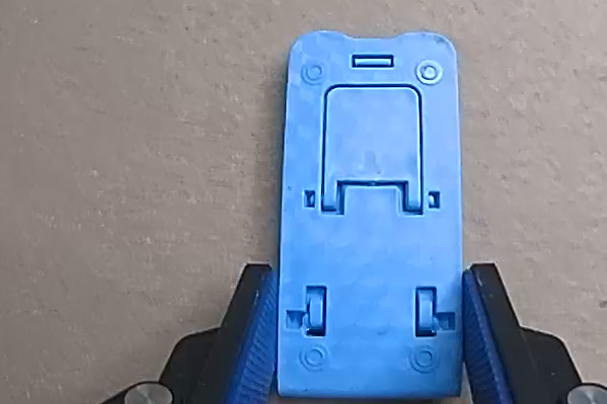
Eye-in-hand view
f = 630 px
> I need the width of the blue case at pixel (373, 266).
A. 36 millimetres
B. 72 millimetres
A
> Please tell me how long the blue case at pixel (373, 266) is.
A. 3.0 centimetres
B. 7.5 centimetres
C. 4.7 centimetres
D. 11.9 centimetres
B
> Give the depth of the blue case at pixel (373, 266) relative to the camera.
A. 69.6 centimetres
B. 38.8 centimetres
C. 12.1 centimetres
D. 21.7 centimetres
C
